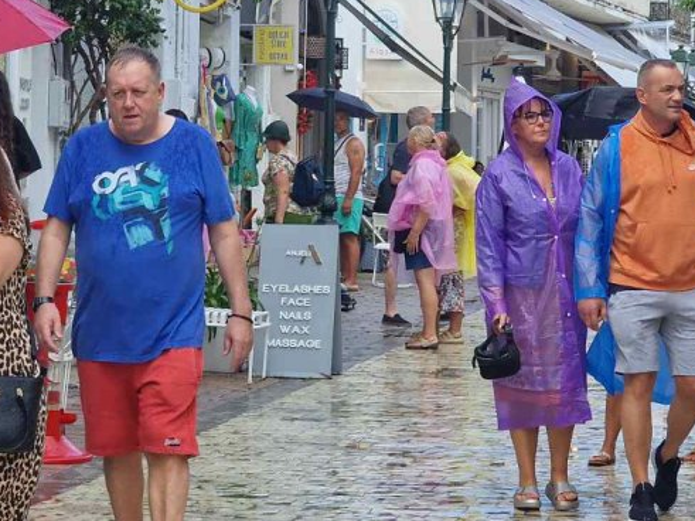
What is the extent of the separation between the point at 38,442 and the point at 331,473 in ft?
14.8

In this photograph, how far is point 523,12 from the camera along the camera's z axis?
3315cm

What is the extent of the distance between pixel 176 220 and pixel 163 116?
16.2 inches

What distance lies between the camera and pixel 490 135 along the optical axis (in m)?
41.5

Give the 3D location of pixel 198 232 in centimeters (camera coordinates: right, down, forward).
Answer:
(-52, -10, 724)

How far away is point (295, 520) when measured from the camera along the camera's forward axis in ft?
29.5

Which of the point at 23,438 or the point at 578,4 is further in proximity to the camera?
the point at 578,4

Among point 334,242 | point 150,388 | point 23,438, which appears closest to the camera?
point 23,438

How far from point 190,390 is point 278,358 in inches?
311

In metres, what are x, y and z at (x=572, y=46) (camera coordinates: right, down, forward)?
(3.56, -3.40, 32.88)

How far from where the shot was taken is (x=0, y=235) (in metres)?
6.02

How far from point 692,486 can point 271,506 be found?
85.0 inches

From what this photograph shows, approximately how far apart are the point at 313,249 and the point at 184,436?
7.87 m

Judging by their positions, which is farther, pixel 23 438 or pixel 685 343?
pixel 685 343

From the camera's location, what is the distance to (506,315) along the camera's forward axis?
9.28m

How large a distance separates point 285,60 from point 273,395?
12.3 meters

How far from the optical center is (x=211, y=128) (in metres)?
23.6

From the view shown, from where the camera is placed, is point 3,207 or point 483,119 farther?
point 483,119

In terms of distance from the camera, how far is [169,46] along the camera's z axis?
2133 cm

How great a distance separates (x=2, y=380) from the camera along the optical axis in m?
5.91

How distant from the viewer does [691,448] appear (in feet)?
37.3

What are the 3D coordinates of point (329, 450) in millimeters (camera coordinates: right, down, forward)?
(-101, 1038, 11296)

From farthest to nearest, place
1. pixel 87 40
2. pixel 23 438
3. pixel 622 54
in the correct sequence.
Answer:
pixel 622 54
pixel 87 40
pixel 23 438
